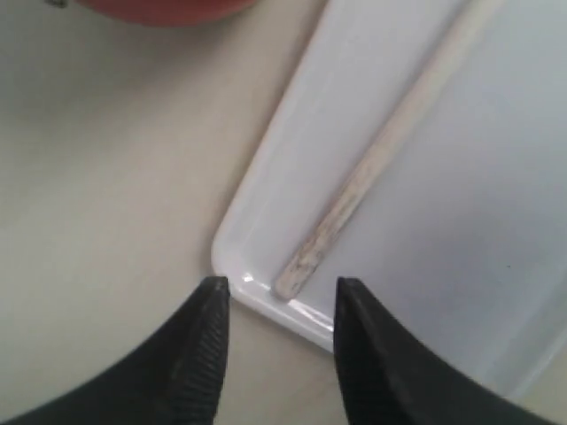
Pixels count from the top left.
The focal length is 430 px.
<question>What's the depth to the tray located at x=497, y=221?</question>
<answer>Somewhere near 23.8 cm.</answer>
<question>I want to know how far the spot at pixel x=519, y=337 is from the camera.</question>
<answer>Around 25.0 cm.</answer>
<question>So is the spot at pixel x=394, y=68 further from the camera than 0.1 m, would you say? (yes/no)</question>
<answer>yes</answer>
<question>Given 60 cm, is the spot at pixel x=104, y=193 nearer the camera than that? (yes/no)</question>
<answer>yes</answer>
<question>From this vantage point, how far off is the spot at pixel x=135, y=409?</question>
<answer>That's 6.1 cm.</answer>
